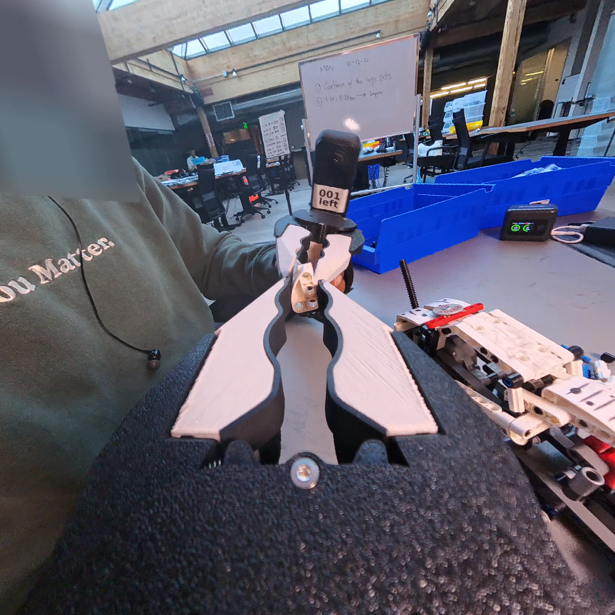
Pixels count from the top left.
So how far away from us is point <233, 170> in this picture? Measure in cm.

around 407.9 centimeters

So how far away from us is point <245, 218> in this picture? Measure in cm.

around 493.7 centimeters

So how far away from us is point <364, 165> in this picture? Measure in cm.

around 282.7 centimeters

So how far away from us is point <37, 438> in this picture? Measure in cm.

around 17.7 centimeters

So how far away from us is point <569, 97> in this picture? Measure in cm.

around 448.2 centimeters

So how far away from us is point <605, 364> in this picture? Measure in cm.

around 23.4 centimeters

